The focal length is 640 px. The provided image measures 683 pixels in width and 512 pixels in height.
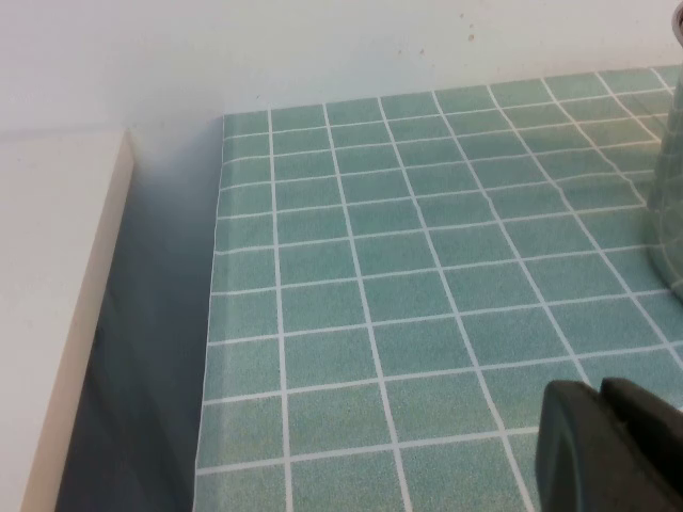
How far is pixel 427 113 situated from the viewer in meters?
0.568

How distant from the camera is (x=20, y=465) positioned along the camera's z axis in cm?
31.5

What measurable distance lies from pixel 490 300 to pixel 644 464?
11.76 inches

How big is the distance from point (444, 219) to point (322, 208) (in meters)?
0.088

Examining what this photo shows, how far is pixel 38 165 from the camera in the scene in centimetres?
55.7

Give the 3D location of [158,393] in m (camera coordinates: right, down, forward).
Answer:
(-0.227, 0.163, 0.818)

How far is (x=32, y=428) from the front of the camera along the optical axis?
13.11 inches

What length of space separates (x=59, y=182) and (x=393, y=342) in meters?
0.331

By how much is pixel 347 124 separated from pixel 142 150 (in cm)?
20.1

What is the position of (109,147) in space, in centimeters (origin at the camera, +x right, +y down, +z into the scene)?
(-20.2, -10.4, 57.4)

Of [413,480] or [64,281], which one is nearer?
[413,480]

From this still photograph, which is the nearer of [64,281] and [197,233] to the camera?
[64,281]

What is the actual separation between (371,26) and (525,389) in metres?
0.365

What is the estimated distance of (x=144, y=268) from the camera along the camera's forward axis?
2.299ft

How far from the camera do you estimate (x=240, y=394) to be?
336 mm

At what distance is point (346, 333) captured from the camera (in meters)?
0.365

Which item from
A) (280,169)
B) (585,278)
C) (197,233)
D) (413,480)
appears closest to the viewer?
(413,480)

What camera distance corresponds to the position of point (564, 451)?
97 mm

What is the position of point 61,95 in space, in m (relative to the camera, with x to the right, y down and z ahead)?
(-0.246, -0.151, 0.578)

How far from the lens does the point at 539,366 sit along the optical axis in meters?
0.335

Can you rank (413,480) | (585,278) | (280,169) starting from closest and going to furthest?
(413,480), (585,278), (280,169)

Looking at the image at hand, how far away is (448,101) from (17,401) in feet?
1.383

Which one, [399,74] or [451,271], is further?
[399,74]
